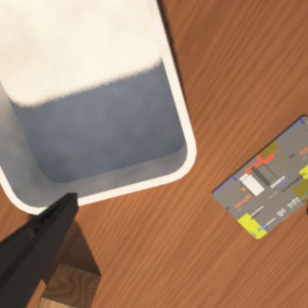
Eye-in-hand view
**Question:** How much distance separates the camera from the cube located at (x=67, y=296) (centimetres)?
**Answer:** roughly 21.6cm

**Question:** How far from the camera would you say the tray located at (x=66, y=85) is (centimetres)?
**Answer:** roughly 19.3cm

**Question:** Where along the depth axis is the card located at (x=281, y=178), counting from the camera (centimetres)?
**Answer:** roughly 20.3cm

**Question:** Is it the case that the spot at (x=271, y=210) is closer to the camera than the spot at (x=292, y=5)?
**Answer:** no

